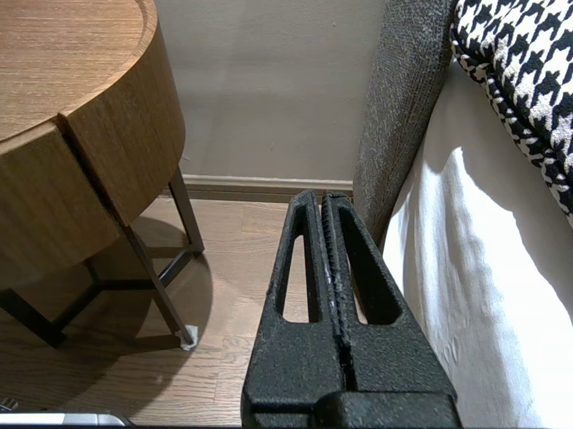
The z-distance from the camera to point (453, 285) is 30.2 centimeters.
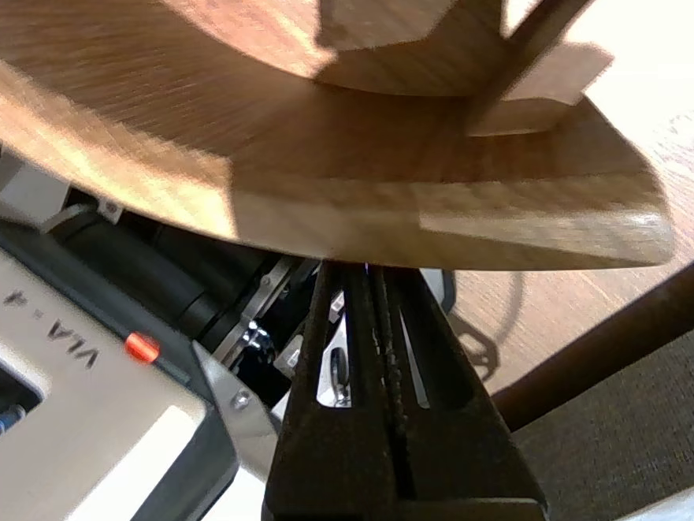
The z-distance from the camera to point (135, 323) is 34.1 centimeters.
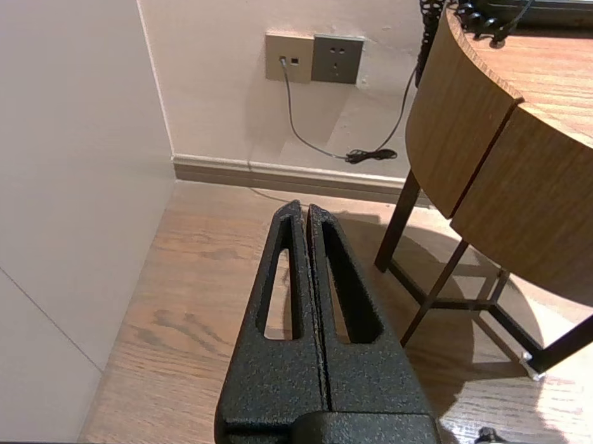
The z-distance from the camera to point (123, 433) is 66.3 centimeters.
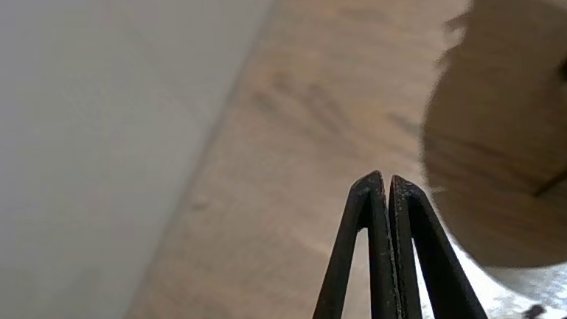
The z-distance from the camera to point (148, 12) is 55.0 centimeters.
